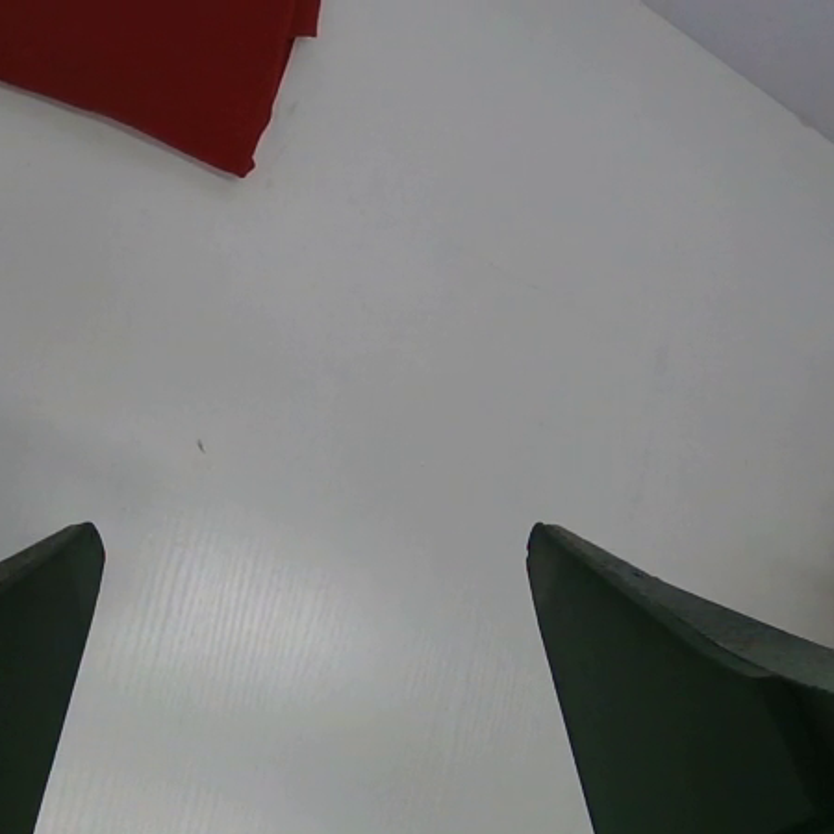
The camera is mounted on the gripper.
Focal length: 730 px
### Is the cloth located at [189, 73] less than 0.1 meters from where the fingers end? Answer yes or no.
no

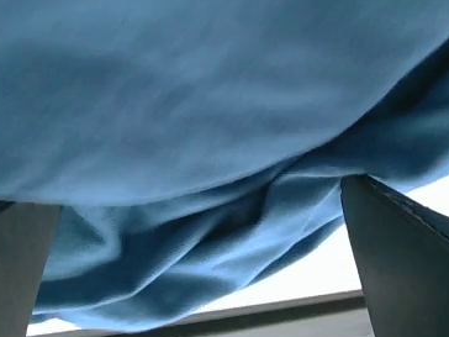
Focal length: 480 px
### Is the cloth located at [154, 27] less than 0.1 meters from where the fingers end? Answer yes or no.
yes

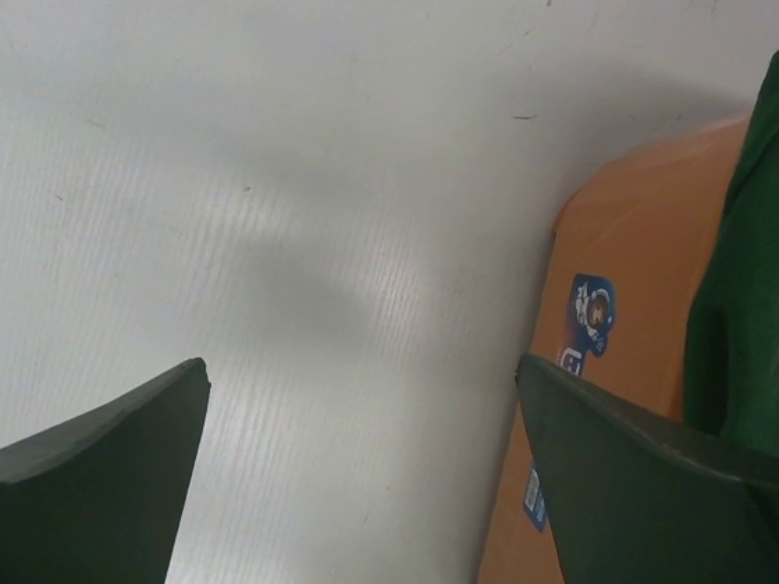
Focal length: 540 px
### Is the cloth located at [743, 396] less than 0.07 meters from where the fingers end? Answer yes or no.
no

